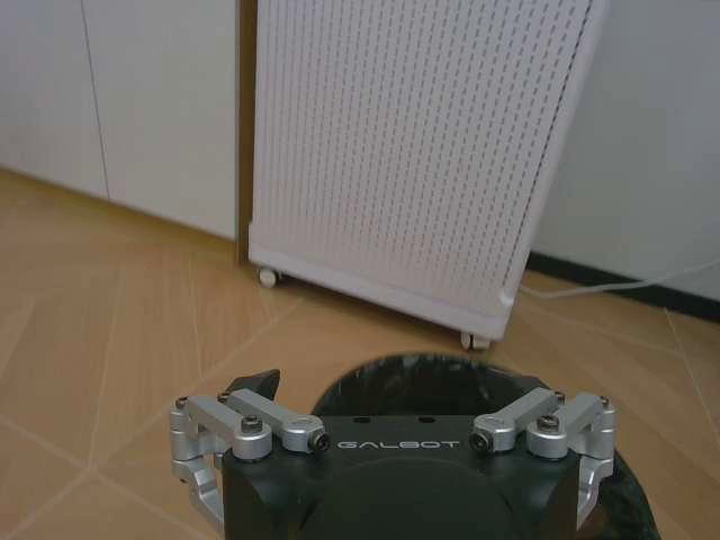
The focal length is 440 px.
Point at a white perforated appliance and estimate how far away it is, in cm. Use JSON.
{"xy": [413, 117], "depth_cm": 72.5}
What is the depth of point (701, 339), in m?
1.02
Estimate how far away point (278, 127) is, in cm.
83.2
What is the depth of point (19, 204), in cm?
120.3
